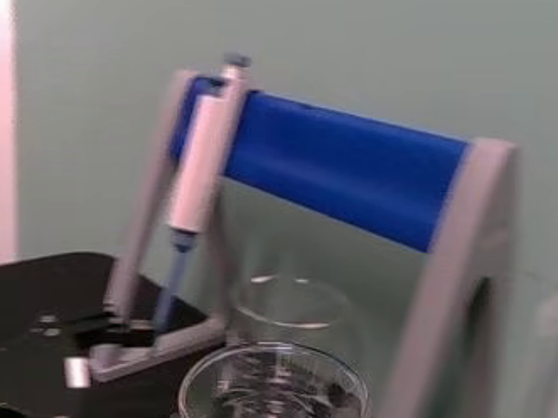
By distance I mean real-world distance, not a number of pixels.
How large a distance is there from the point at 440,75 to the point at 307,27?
138mm

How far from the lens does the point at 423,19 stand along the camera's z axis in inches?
19.60

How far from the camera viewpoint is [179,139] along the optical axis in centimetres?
53.8

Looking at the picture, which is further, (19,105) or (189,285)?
(19,105)

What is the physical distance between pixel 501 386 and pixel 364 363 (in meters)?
0.130

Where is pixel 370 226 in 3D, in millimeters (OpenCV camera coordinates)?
(57, 11, 424)

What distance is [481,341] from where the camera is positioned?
447 mm

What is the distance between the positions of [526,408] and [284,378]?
291mm

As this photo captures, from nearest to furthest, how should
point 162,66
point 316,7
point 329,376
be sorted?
point 329,376 < point 316,7 < point 162,66

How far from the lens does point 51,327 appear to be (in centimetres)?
37.6

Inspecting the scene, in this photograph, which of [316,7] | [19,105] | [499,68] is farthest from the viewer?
[19,105]

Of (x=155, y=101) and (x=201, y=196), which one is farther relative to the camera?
(x=155, y=101)

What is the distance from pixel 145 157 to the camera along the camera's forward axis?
780 millimetres

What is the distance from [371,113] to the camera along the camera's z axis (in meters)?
0.542

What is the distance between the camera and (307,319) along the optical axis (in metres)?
0.551

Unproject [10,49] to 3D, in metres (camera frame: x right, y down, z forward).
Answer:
(-0.407, -0.242, 0.986)

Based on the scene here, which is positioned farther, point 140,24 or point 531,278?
point 140,24

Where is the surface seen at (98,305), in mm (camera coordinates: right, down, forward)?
(-197, 106, 711)

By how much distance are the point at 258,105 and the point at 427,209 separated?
6.43 inches

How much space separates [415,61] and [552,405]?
0.257 metres

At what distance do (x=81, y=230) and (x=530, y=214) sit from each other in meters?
0.638

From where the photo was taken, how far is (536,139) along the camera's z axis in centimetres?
45.1

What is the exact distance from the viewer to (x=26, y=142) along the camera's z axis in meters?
1.010
